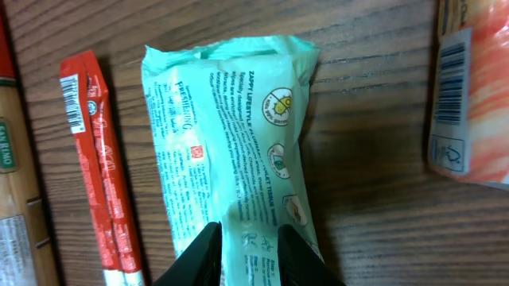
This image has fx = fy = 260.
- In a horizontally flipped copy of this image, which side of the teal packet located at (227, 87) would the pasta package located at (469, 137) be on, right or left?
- Left
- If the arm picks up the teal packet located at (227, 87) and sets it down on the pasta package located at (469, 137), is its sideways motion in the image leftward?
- No
